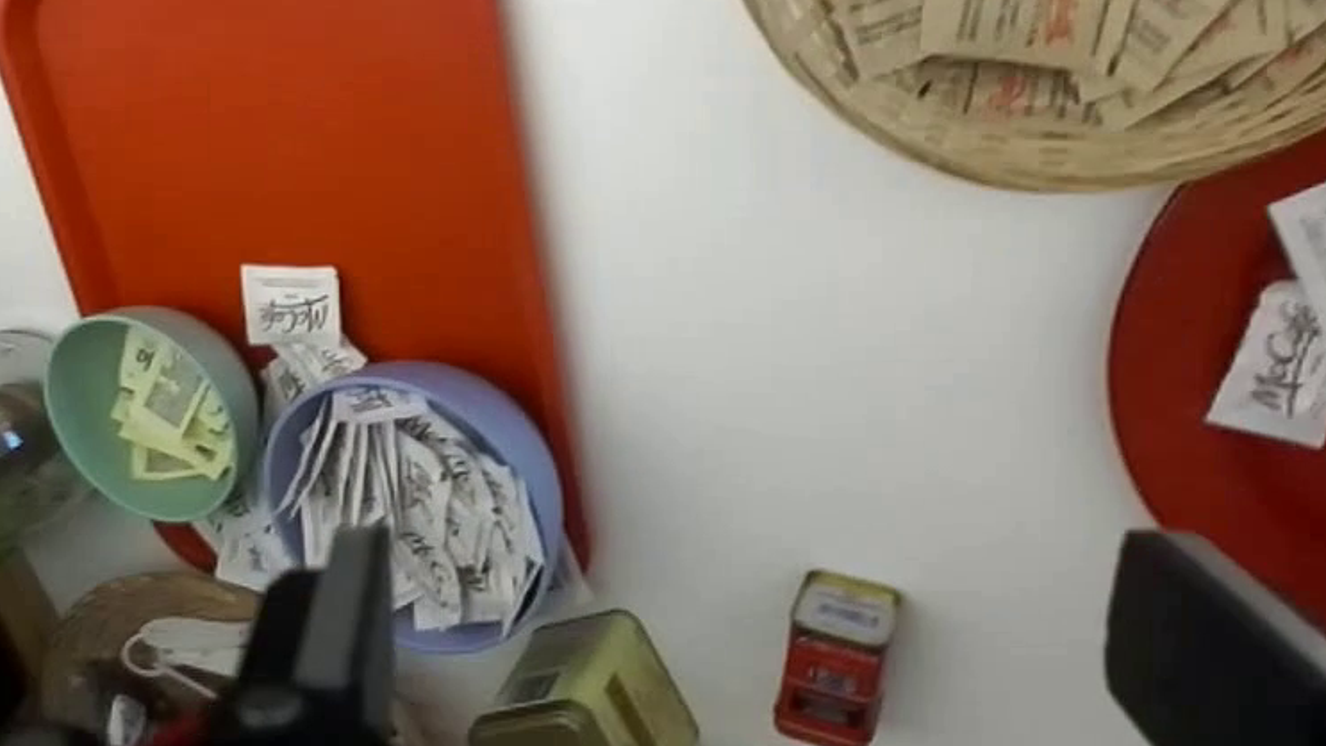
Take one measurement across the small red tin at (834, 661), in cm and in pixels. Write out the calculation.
Physical size ≈ 4.3 cm
Edges: (786, 651), (884, 673)
Size in pixels = √((884 - 786)² + (673 - 651)²) = 100 px
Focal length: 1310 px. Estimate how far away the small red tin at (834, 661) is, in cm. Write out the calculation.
Distance from the camera = focal length × physical size / size in pixels = 1310 × 4.3 / 100 = 56.3 cm
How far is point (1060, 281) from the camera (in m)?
0.513
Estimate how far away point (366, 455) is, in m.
0.603
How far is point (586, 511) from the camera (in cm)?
66.0
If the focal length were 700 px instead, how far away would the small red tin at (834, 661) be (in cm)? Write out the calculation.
Distance from the camera = focal length × physical size / size in pixels = 700 × 4.3 / 100 = 30.1 cm
